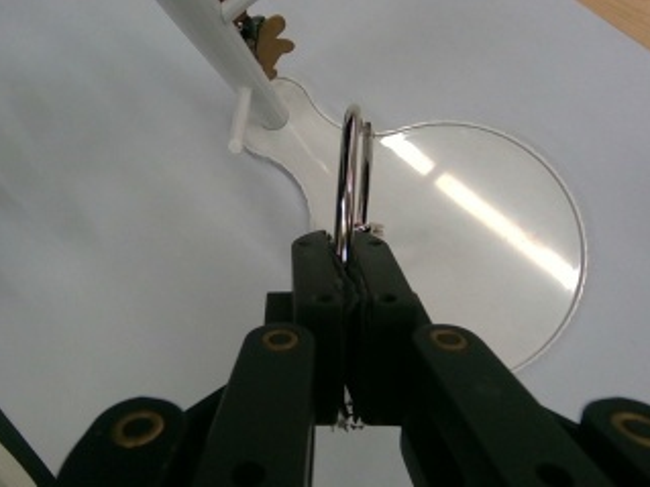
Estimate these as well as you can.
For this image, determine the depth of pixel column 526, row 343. 27.6 cm
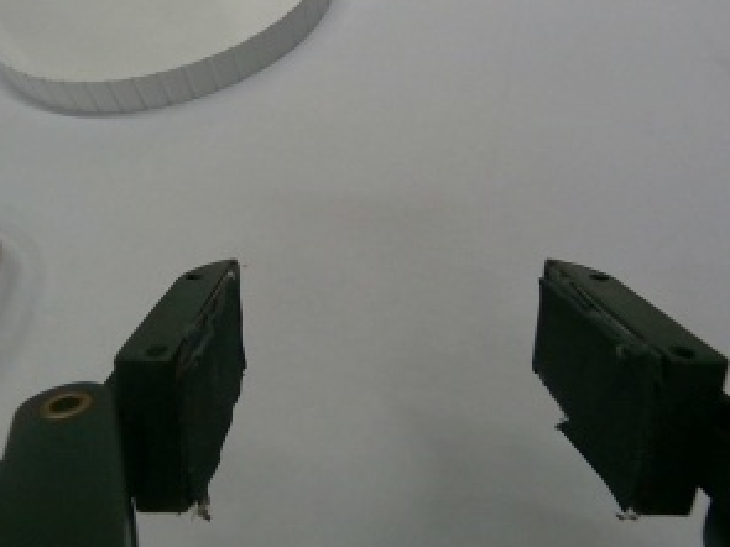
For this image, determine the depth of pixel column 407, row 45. 22.3 cm
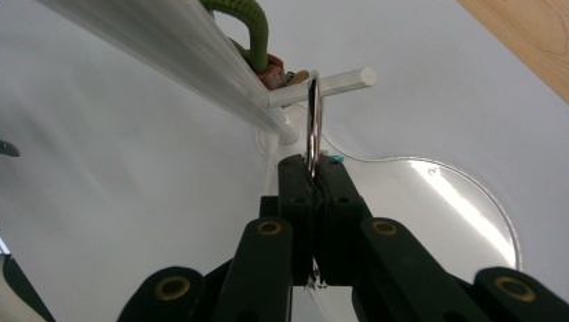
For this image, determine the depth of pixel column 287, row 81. 14.9 cm
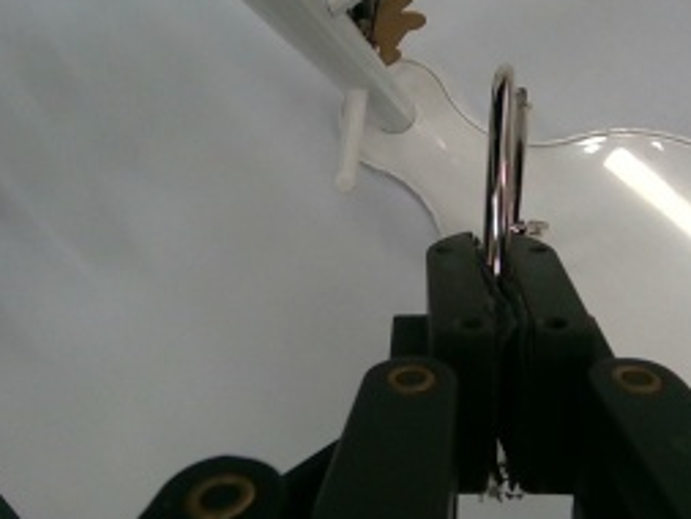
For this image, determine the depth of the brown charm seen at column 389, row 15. 24.2 cm
